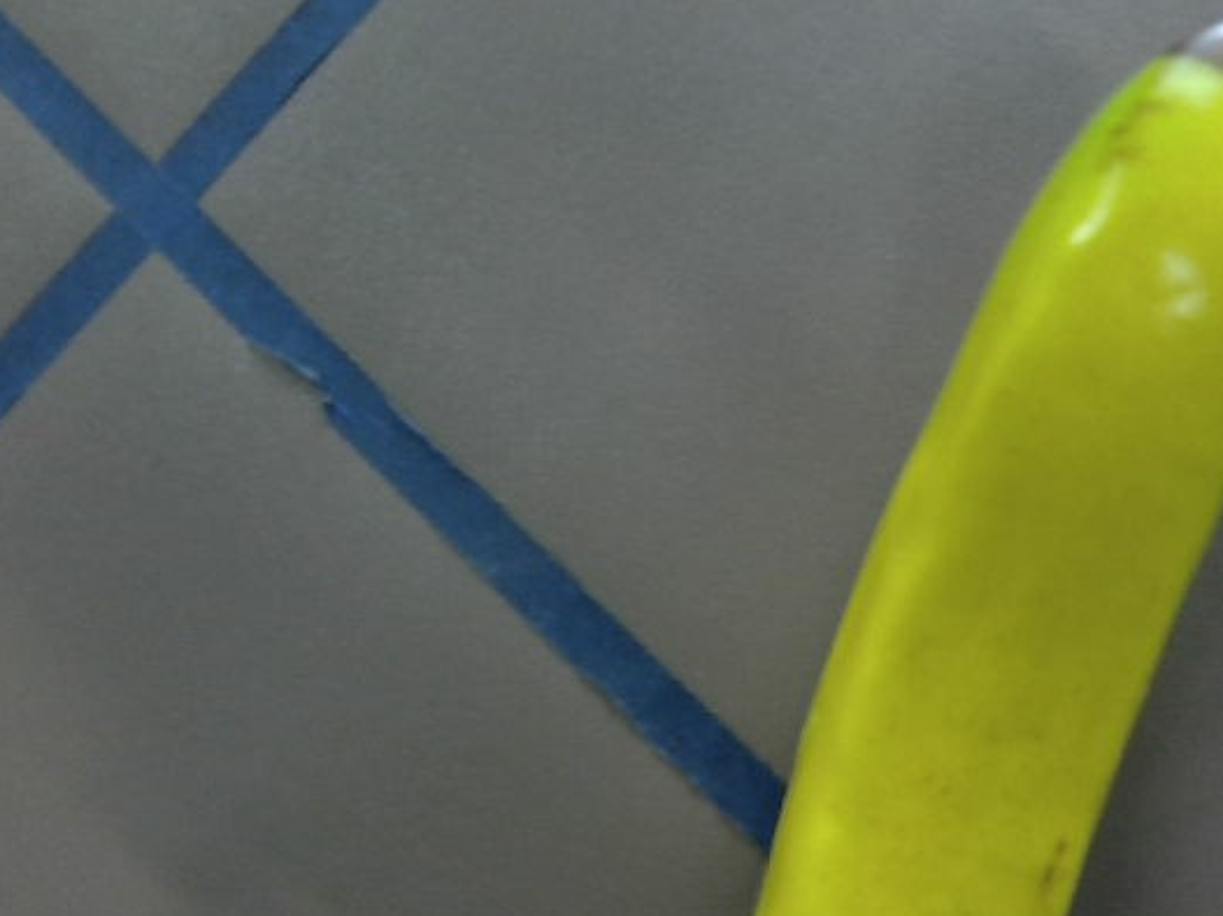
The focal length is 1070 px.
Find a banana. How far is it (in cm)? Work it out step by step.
Pixel: (1061, 494)
Opposite edges: (899, 476), (1186, 586)
Size in pixels = sqrt((1186 - 899)^2 + (586 - 476)^2) = 307 px
Actual size: about 3.7 cm
Distance = focal length * actual size / size in pixels = 1070 * 3.7 / 307 = 12.9 cm
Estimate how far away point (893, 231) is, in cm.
16.6
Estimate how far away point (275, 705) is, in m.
0.172
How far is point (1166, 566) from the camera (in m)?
0.130
